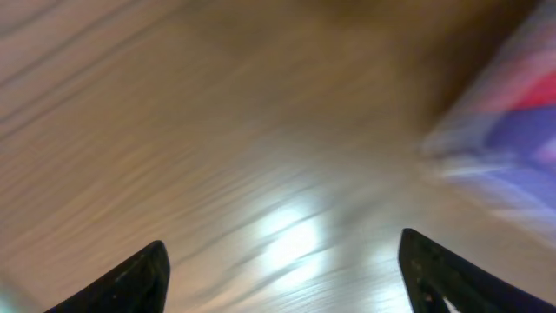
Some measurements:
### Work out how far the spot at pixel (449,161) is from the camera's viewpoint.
0.162 metres

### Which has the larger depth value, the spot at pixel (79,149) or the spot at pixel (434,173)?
The spot at pixel (79,149)

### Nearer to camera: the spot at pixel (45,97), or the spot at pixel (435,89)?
The spot at pixel (435,89)

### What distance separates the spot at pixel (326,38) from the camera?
0.153 metres

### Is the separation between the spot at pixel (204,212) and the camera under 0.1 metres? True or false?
False

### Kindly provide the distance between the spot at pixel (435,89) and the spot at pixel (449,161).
0.043 metres

